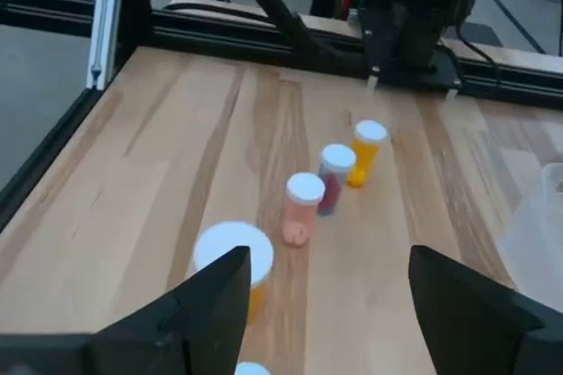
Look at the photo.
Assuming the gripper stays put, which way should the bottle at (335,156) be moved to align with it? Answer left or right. left
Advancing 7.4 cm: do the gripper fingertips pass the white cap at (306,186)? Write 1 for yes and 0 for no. 0
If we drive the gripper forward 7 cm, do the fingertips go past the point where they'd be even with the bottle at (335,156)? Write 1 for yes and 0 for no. 0
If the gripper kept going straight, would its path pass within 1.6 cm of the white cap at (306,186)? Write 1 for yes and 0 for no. 0
